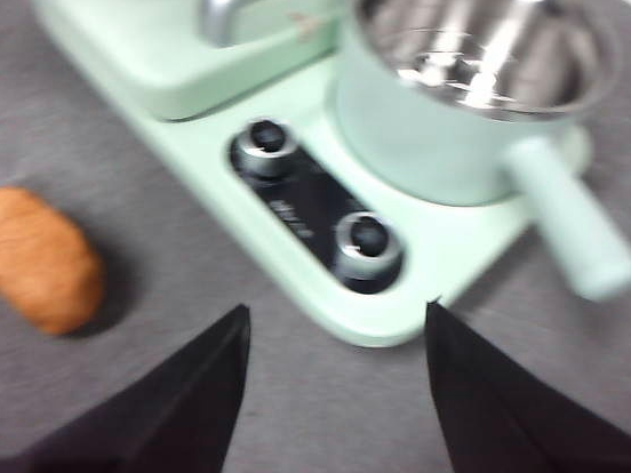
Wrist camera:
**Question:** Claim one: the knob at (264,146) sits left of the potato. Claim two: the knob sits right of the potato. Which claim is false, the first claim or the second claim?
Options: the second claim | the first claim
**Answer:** the first claim

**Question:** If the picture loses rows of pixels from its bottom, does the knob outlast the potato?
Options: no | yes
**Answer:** yes

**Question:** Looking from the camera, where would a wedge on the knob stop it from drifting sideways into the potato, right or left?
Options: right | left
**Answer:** left

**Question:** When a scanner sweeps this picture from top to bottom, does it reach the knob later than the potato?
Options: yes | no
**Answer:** no

